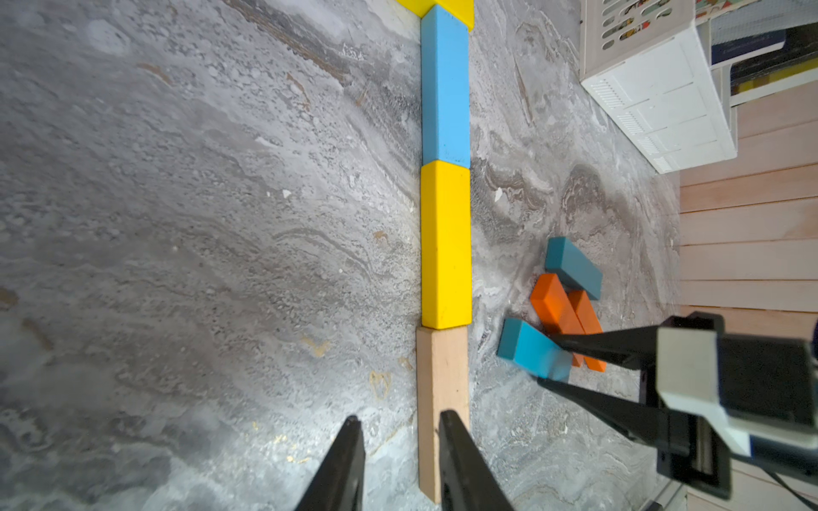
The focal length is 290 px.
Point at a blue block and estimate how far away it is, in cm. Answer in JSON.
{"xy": [444, 33], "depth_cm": 16.6}
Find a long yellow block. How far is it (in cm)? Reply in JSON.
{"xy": [444, 178], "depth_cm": 16.3}
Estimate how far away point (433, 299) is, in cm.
16.1
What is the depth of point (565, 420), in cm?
27.1
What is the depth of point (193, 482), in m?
0.10
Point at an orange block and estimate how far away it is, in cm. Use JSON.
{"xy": [549, 299], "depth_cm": 23.7}
